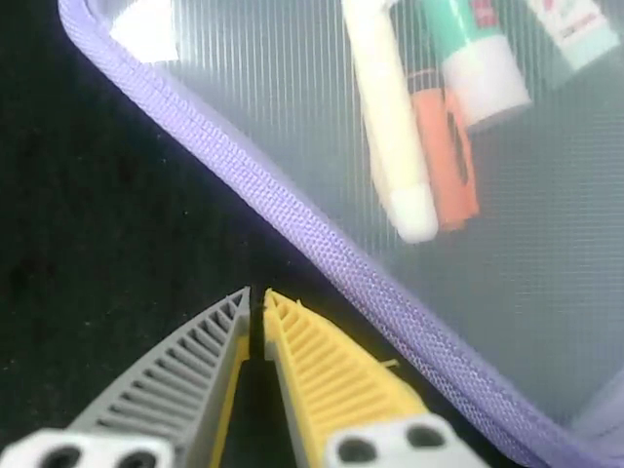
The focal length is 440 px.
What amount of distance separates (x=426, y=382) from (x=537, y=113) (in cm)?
9.5

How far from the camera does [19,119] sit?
0.497 ft

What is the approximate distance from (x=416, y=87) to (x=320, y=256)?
66 millimetres

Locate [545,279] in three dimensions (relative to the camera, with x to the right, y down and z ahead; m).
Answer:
(0.078, 0.016, 0.142)

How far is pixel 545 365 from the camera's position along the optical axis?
0.139 metres

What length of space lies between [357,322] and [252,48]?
9.9 centimetres

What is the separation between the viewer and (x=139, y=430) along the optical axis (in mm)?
79

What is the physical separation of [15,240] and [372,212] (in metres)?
0.118

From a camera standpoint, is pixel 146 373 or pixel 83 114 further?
pixel 83 114

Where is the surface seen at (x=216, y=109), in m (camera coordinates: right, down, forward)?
(-0.028, -0.040, 0.151)

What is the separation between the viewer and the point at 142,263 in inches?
5.79

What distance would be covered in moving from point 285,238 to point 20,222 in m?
0.087

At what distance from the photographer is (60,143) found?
0.150 m

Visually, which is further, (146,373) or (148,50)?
(148,50)

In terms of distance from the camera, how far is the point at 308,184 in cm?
14.7

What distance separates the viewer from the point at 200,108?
14.3 centimetres

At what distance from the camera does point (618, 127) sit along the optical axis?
0.147m

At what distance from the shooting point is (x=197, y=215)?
147mm

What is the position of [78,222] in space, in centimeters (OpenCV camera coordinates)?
(-7.4, -0.2, 14.7)

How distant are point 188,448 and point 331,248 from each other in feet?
0.242
